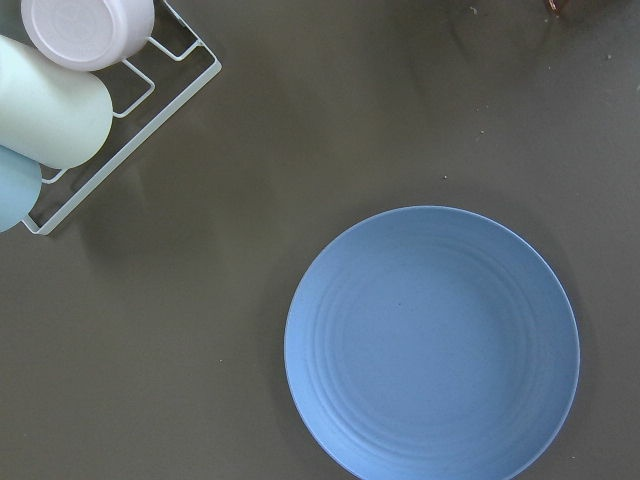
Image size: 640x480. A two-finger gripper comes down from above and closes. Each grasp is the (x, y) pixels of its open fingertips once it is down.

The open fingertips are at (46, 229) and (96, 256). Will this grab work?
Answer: No

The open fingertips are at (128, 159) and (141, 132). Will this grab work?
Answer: No

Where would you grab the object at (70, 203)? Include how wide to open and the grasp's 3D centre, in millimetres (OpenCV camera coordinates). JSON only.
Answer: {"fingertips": [[122, 140], [138, 161]], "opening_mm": 26, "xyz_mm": [-172, -83, 422]}

